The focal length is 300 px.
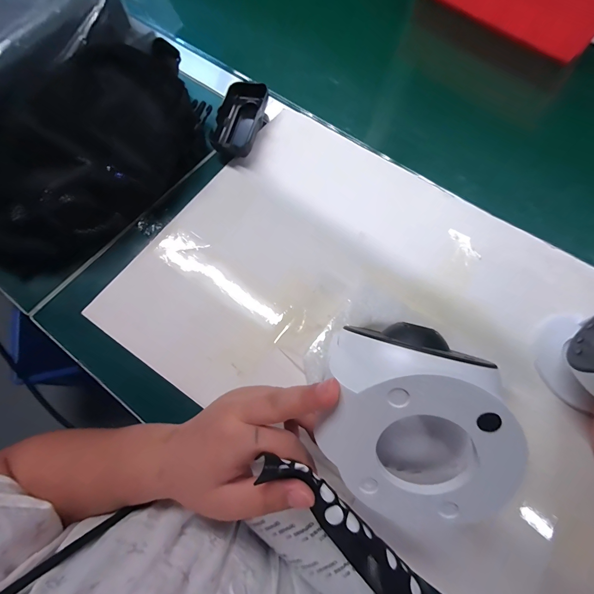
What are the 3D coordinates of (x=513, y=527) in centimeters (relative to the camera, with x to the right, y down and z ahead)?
(18.0, 19.1, 25.0)

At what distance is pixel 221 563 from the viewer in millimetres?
201

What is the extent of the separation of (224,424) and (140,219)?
26.4 cm

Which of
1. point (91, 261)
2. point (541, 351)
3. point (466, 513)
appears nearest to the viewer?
point (466, 513)

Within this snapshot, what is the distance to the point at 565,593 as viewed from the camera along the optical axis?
0.767 ft

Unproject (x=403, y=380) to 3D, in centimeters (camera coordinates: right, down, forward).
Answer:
(5.2, 4.1, 14.7)

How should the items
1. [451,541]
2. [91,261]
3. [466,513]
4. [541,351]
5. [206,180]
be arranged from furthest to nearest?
[206,180]
[91,261]
[541,351]
[451,541]
[466,513]

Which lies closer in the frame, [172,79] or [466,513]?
[466,513]

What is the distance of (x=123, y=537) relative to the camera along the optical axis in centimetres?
19.9

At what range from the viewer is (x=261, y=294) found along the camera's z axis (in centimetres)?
31.2

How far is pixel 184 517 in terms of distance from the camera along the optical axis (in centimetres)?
23.1

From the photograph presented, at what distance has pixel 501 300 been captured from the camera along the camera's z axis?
31.4 centimetres

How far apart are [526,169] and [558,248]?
0.127 meters

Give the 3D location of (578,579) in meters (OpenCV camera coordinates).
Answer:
(0.220, 0.221, 0.235)

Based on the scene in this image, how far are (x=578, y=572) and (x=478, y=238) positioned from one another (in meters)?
0.301

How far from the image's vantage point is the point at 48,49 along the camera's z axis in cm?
30.5

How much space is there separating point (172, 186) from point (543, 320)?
429mm

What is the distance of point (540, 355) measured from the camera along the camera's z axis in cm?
29.1

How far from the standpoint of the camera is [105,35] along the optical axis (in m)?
0.331

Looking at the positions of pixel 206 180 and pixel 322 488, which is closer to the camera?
pixel 322 488

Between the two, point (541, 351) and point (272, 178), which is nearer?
point (541, 351)

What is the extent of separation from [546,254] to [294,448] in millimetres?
336

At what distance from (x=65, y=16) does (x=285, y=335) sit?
15.48 inches
